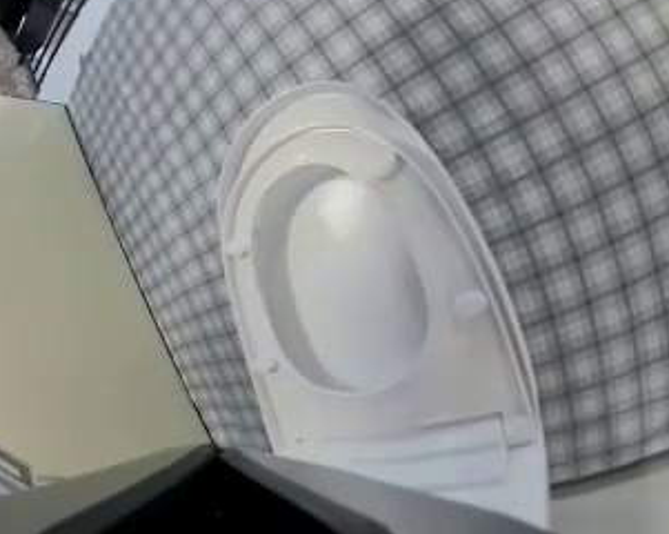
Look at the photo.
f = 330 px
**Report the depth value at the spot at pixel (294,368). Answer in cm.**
47.6 cm.

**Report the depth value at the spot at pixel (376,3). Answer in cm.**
57.7 cm.

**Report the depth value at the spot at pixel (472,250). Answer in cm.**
38.4 cm.

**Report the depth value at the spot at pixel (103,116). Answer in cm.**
95.6 cm.

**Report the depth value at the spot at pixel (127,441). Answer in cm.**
82.1 cm.

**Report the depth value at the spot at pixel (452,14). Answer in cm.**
54.9 cm.

